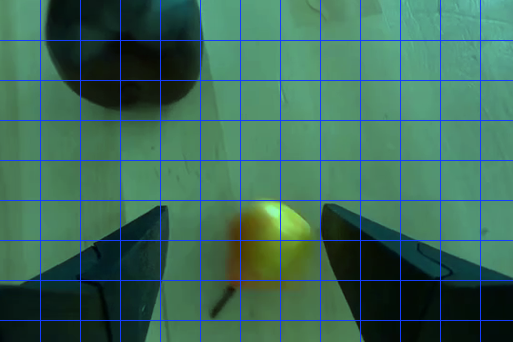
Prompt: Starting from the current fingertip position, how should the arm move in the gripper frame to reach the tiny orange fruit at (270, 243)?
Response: right 0.6 centimetres, down 0.6 centimetres, back 0.3 centimetres

